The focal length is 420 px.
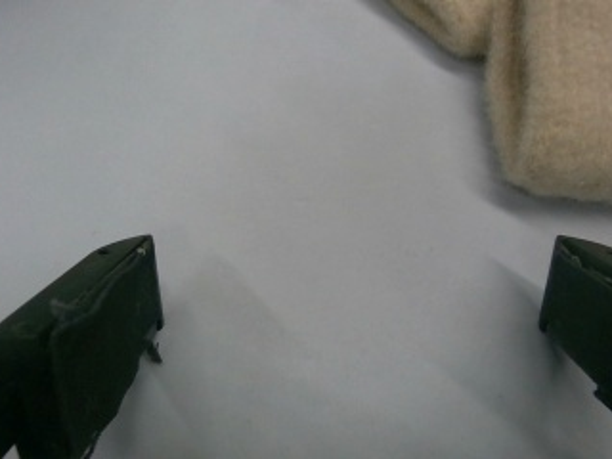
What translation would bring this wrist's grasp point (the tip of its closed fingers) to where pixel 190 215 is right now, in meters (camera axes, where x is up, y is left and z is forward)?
(0.010, 0.043, 0.003)

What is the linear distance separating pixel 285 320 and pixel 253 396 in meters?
0.019

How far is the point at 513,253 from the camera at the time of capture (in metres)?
0.108

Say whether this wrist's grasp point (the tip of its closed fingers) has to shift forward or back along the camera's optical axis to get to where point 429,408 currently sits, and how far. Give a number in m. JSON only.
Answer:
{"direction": "back", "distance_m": 0.020}

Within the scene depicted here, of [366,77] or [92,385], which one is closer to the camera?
[92,385]

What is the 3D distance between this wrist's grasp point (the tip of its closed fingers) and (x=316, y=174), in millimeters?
25

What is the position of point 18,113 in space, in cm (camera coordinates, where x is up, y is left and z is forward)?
(3.6, 9.1, 13.2)

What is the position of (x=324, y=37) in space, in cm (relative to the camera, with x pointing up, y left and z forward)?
(6.8, -0.6, 14.7)

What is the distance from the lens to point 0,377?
0.054 meters

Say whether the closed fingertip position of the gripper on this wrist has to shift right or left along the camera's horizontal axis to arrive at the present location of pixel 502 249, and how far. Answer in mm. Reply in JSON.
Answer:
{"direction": "right", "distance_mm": 41}

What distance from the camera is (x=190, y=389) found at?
0.311ft

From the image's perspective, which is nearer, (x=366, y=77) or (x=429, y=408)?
(x=429, y=408)

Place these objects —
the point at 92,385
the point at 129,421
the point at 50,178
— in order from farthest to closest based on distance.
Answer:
the point at 50,178 > the point at 129,421 > the point at 92,385

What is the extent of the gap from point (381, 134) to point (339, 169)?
18 millimetres

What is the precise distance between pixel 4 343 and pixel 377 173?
9.4 cm

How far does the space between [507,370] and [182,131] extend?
0.110 m

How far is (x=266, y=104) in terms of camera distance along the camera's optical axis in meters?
0.132

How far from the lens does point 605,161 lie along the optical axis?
100 millimetres

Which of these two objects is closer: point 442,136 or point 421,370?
point 421,370

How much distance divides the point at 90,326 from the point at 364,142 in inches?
3.53

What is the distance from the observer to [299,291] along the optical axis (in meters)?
0.105

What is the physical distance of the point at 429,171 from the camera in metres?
0.120

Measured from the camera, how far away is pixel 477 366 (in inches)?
3.77

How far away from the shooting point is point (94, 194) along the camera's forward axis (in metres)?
0.118

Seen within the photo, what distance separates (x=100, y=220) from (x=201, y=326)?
4.2 cm

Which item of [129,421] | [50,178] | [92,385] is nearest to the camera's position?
[92,385]

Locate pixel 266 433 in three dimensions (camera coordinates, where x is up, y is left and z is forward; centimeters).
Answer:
(-4.4, 0.9, 9.1)
